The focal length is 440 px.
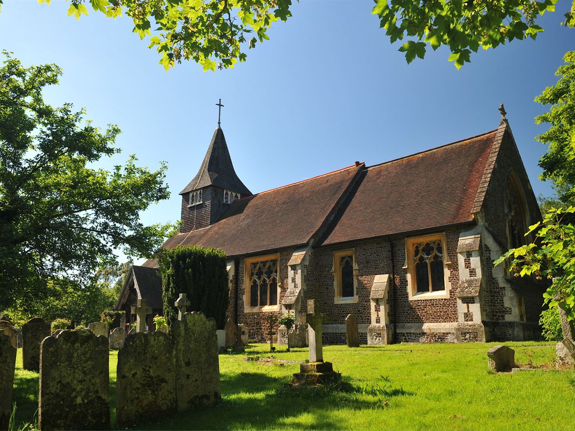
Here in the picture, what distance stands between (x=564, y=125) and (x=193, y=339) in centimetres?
1941

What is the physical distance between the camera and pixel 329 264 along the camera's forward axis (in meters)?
19.9

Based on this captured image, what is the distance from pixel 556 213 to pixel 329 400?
4.21 metres

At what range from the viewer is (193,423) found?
5.72 metres

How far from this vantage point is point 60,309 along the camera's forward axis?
1191 inches

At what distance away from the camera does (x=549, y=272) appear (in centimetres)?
520

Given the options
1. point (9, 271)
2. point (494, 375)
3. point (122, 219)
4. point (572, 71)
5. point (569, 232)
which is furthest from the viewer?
point (572, 71)

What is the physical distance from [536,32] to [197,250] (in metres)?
17.0

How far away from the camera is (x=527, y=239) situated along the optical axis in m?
19.7

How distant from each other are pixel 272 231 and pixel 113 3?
59.1 feet

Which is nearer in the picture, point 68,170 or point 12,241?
point 12,241

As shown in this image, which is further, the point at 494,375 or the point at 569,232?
the point at 494,375

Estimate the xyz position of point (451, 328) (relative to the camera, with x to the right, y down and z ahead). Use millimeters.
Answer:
(5921, 4091, 15572)

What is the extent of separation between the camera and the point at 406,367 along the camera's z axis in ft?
30.7

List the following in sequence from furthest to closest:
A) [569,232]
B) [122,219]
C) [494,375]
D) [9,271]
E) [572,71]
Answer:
[572,71] → [122,219] → [9,271] → [494,375] → [569,232]

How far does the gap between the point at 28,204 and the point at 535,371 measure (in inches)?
467

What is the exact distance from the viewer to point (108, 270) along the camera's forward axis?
5674 cm

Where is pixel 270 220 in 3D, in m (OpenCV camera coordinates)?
(-0.98, 0.29, 25.02)

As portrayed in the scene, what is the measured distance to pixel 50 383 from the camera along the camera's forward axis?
5175 mm

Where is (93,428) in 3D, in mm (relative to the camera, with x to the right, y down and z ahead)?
(-2370, 2608, 5413)

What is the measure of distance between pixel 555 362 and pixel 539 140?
49.8ft

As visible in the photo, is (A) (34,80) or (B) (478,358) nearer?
(B) (478,358)

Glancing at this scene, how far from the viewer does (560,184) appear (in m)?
20.0
